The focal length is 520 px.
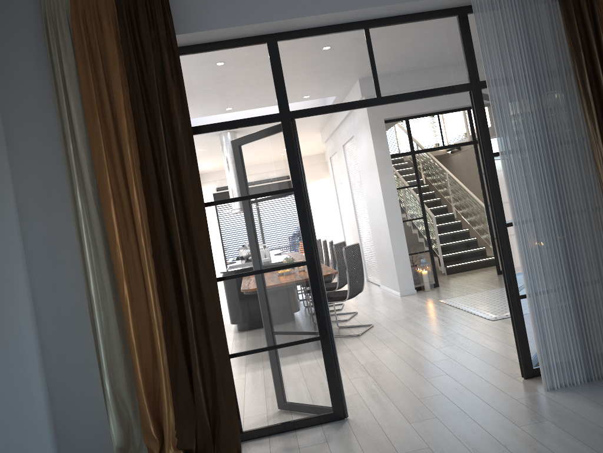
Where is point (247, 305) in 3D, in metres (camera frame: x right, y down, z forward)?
(-0.37, 0.63, 3.55)

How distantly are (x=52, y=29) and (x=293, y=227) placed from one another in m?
1.97

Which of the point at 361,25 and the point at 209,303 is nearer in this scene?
the point at 209,303

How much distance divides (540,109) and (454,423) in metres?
2.12

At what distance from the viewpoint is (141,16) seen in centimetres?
323

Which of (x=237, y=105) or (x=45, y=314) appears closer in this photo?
(x=45, y=314)

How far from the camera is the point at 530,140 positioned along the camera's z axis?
351cm

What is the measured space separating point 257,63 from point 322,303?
67.5 inches

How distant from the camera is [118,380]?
317cm

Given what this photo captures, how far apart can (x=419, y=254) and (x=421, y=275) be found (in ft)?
1.18

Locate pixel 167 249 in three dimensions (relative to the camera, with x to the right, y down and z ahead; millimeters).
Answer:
(-820, 226, 3194)

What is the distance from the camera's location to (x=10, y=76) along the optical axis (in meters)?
3.24

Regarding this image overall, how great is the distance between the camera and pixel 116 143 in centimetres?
321

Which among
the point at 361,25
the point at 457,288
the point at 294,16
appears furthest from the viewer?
the point at 457,288

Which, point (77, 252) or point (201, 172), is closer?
point (77, 252)

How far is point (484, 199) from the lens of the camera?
827 cm

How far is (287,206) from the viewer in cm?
360

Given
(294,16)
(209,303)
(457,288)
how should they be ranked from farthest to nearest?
1. (457,288)
2. (294,16)
3. (209,303)

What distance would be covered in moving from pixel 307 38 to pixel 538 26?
1574mm

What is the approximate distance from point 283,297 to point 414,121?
17.7ft

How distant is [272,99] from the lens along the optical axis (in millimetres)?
3613

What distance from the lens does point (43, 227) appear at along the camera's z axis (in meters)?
3.23

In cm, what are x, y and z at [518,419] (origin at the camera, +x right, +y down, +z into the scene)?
(129, 123, 311)
